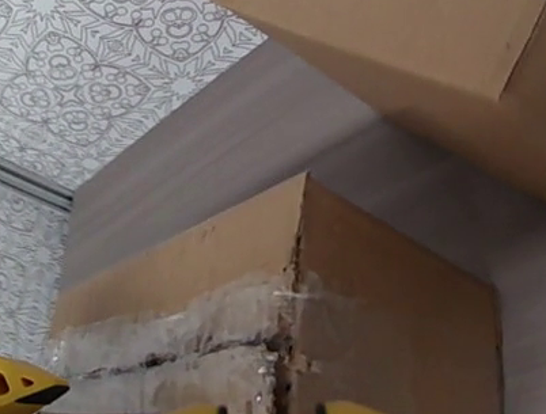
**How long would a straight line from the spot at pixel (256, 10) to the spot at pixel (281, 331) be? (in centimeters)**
18.1 centimeters

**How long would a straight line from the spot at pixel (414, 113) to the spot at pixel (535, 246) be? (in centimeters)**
10.4 centimeters

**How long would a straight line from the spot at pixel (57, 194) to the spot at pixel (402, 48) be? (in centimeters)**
81.6 centimeters

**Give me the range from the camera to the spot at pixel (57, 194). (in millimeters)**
Somewhere near 905 millimeters.

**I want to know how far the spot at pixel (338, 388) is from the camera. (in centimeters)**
The spot at pixel (338, 388) sits about 18.8 centimeters away.

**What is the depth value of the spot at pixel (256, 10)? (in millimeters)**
Maybe 291 millimeters.

